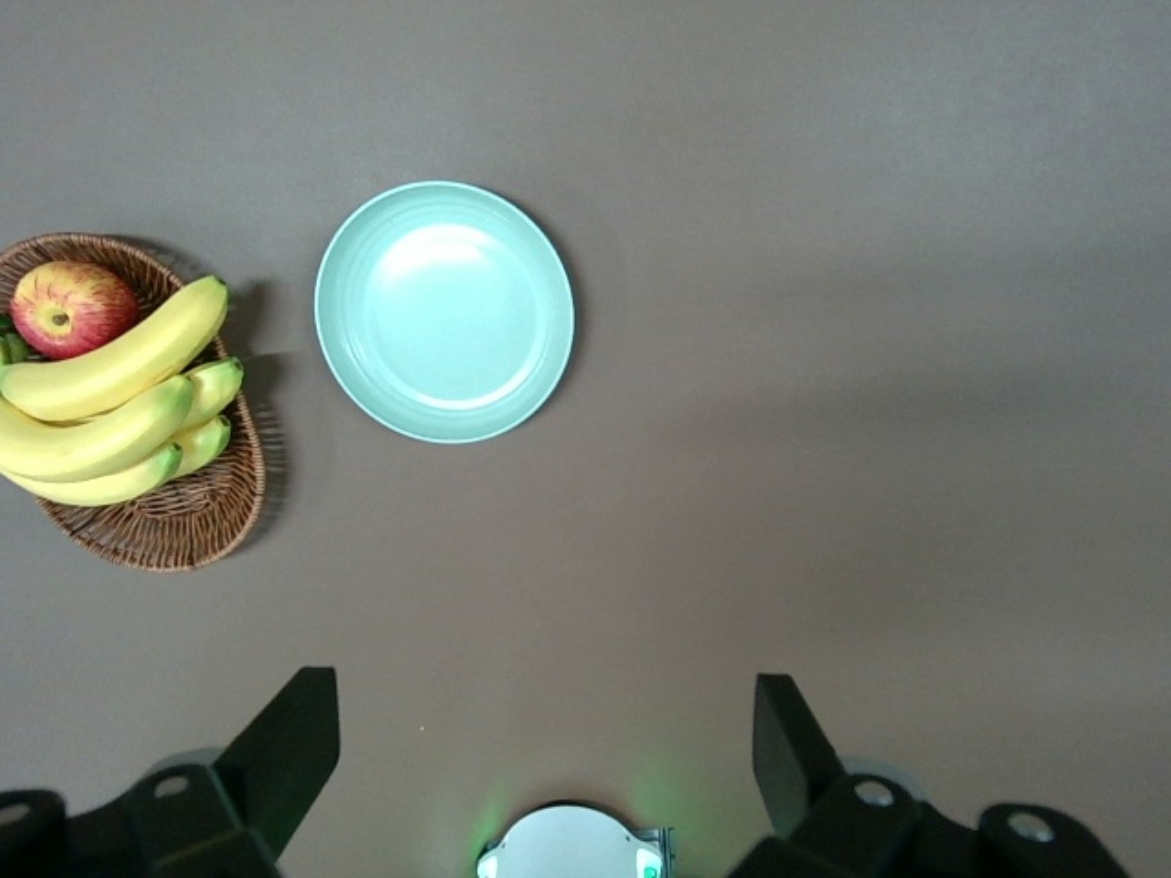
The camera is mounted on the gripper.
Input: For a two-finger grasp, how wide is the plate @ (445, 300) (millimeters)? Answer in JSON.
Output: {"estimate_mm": 198}
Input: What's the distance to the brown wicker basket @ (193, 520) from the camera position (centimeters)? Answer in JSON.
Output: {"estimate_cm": 61.3}
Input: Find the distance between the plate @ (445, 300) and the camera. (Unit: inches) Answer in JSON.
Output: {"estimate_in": 21.9}
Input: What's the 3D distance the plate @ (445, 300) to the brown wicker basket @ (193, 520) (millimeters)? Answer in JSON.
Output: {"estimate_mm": 299}
